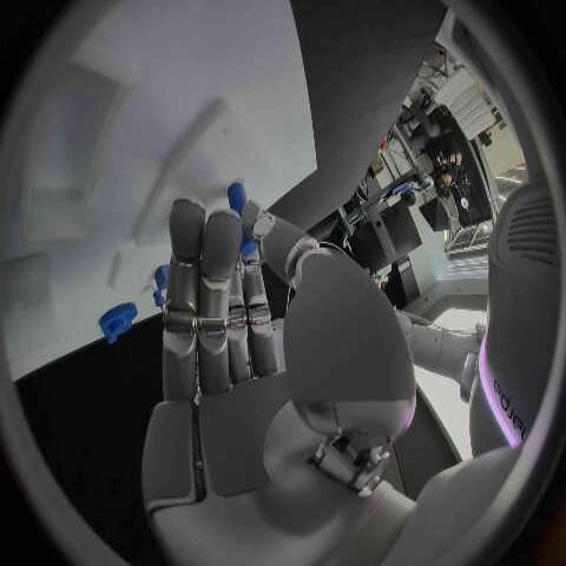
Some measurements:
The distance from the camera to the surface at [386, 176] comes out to 213.5 centimetres.
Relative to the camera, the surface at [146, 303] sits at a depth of 21.5 centimetres.
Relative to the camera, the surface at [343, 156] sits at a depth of 20.4 centimetres.
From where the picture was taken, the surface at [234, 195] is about 11.5 centimetres away.
